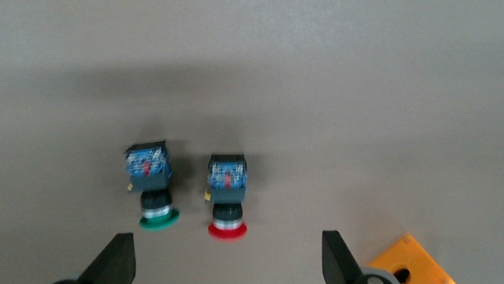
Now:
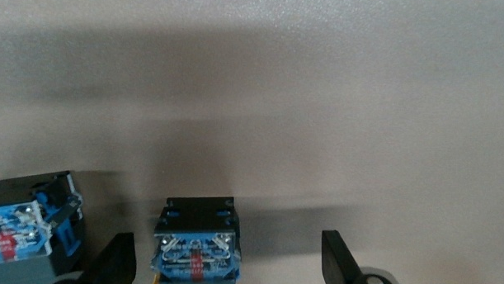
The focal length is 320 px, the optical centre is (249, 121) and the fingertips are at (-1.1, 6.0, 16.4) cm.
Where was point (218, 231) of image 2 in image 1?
[237, 163]
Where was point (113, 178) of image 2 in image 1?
[185, 144]
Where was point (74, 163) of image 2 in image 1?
[168, 136]
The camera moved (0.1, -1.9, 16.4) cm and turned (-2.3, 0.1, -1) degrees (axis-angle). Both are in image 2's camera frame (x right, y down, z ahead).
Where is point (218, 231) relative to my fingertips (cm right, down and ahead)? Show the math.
Match in image 1: (237, 163)
Lens distortion: small
With the camera's turn undone = (237, 163) rotated by (2.3, -0.1, 1) degrees = (236, 150)
Parallax in y = 150 - 231 = -81 px
Pixels from centre = 150 - 121 = 29 px
Depth = (focal length * move down - pixels from centre * move ahead) / parallax = (320 * (-1.9) - 29 * 16.4) / (-81) = (-608 - 475.6) / (-81) = -1083.6 / (-81) = 13.4 cm
Right of the camera = (x - centre x) * depth / focal length = (218 - 249) * 13.4 / 320 = -1.3 cm
Down from the camera = (y - centre y) * depth / focal length = (231 - 121) * 13.4 / 320 = 4.6 cm
Offset = (right, down, depth) - fingertips = (-1.3, 4.6, 13.4) - (-1.1, 6.0, 16.4) = (-0.2, -1.4, -3.0) cm
Between the fingers? maybe
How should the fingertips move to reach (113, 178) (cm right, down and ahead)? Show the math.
Match in image 1: (185, 144)
Lens distortion: small
With the camera's turn undone = (185, 144) rotated by (2.3, -0.1, 1) degrees = (184, 130)
Parallax in x = 184 - 113 = 71 px
Pixels from centre = 184 - 249 = -65 px
Depth = (focal length * move right - pixels from centre * move ahead) / parallax = (320 * 0.1 - (-65) * 16.4) / 71 = (32 - (-1066)) / 71 = 1098 / 71 = 15.5 cm
Right of the camera = (x - centre x) * depth / focal length = (113 - 249) * 15.5 / 320 = -6.6 cm
Down from the camera = (y - centre y) * depth / focal length = (178 - 121) * 15.5 / 320 = 2.8 cm
Offset = (right, down, depth) - fingertips = (-6.6, 2.8, 15.5) - (-1.1, 6.0, 16.4) = (-5.5, -3.2, -0.9) cm
Between the fingers? no
